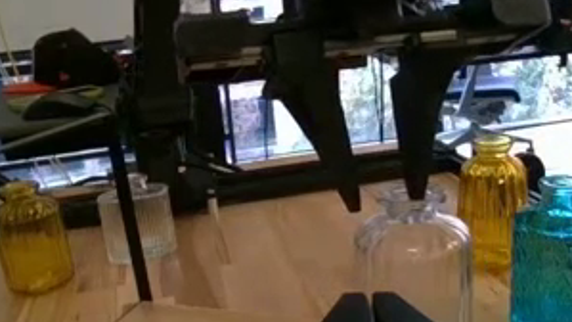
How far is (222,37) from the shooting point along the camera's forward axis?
0.285m

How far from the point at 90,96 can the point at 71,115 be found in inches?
5.52

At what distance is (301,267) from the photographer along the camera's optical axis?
57.7cm

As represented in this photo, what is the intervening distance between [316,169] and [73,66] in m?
0.867

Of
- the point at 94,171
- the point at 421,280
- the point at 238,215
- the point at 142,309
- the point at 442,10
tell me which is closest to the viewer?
the point at 421,280

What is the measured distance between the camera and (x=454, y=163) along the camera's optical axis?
81.6 cm

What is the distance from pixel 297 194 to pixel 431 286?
1.638 ft

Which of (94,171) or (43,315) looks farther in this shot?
(94,171)

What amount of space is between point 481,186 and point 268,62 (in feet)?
0.977

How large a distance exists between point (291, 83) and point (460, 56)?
0.084m

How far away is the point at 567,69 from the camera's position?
11.493ft

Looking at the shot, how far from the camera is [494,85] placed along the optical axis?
3466 mm

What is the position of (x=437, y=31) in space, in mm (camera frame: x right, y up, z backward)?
(75, 63, -309)

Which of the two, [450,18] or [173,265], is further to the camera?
[173,265]

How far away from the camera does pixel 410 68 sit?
1.020 ft

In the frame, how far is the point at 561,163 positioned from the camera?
342.9cm

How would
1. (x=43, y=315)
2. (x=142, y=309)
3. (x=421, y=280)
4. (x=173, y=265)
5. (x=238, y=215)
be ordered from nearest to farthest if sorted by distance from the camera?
(x=421, y=280) < (x=142, y=309) < (x=43, y=315) < (x=173, y=265) < (x=238, y=215)

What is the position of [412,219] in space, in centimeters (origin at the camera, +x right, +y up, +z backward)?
(6.1, -2.8, -29.9)

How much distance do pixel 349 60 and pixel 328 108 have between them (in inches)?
1.27

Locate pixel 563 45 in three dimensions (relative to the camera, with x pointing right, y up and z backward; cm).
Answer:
(113.0, 46.8, -252.8)

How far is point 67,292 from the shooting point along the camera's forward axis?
57.3 cm

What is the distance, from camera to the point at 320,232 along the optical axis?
0.652 meters

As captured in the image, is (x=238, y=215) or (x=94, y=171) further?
(x=94, y=171)
